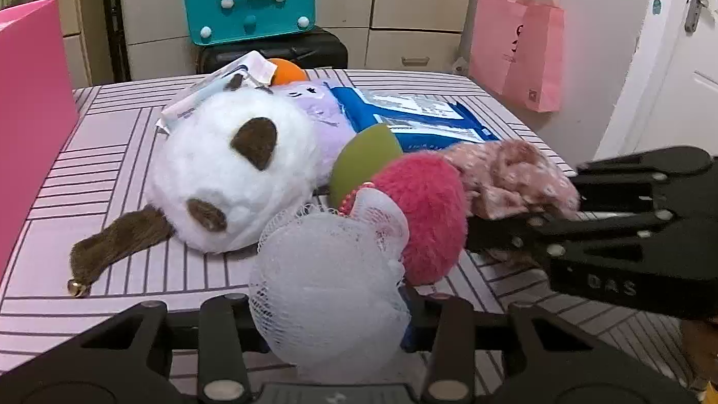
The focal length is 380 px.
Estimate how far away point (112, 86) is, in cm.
32.7
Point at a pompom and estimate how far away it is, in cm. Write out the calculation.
Position in the image: (425, 185)
Edge pixels: (407, 154), (448, 270)
Size in the image = √((448 - 407)² + (270 - 154)²) = 123 px
Actual size ≈ 5.5 cm
Distance from the camera = focal length · actual size / size in the image = 380 · 5.5 / 123 = 17.0 cm
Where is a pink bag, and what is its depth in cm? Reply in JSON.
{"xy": [515, 57], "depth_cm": 85.0}
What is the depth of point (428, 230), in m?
0.154
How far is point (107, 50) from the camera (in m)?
1.045
